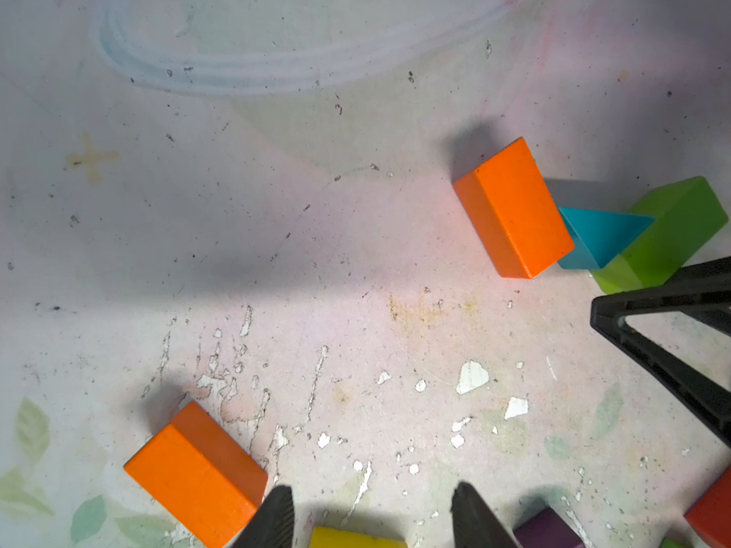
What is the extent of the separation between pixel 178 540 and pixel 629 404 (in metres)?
0.283

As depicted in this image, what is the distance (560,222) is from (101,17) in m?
0.243

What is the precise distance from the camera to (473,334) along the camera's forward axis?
0.198m

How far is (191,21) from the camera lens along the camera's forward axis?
176 millimetres

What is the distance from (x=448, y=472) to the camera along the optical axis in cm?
20.0

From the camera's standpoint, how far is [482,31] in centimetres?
19.1

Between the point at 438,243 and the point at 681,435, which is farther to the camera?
the point at 681,435

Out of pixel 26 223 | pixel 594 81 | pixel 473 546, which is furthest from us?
pixel 594 81

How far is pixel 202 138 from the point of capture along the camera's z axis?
0.179m

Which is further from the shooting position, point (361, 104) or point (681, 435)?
point (681, 435)

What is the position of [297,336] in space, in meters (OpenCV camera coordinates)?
(-0.037, 0.033, 0.187)

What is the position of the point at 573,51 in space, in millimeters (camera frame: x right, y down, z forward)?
(119, -119, 197)

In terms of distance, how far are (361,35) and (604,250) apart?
165mm

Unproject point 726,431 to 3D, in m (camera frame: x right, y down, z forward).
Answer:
(0.107, 0.044, 0.096)

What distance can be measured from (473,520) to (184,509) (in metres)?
0.150

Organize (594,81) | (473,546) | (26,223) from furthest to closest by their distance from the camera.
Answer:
(594,81), (26,223), (473,546)

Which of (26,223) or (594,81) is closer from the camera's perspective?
(26,223)

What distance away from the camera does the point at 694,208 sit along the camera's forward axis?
0.580 ft

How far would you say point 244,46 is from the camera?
7.05 inches

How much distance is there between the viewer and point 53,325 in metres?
0.175

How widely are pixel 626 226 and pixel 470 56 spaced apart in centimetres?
12.0

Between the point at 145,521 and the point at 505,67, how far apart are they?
30.9cm

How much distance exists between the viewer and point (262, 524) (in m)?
0.074
